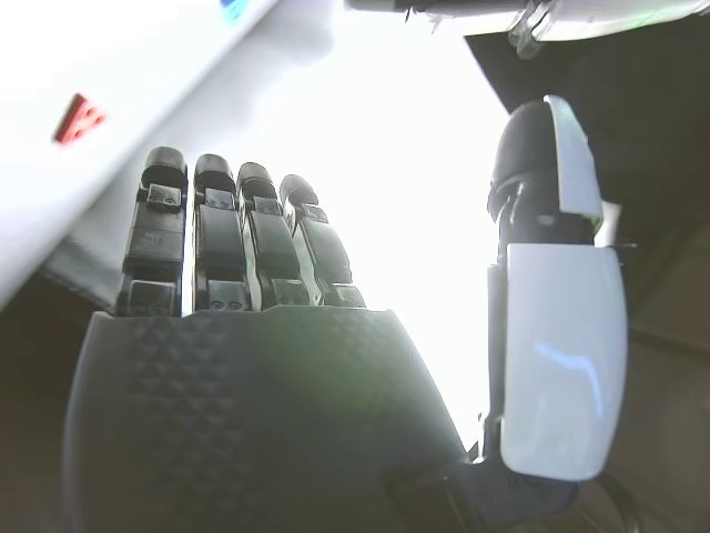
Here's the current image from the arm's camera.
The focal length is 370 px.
Less than 60 cm between the lens and the surface at 90,17? yes
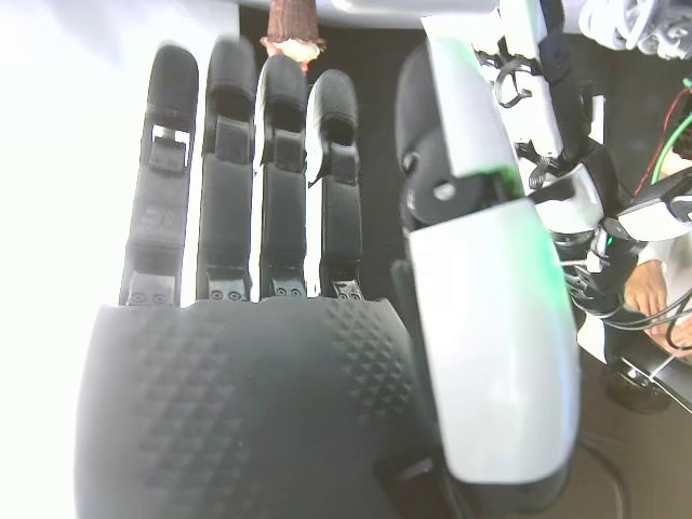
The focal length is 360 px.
Less than 60 cm between the lens and the surface at 2,313? yes
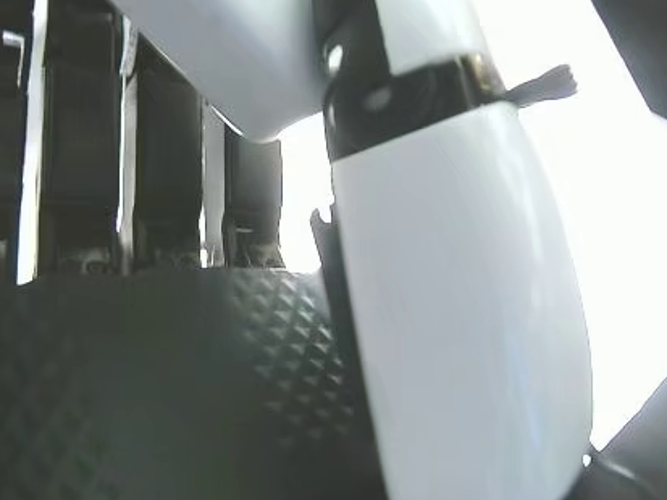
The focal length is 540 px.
Less than 100 cm between the lens and the surface at 638,137? yes
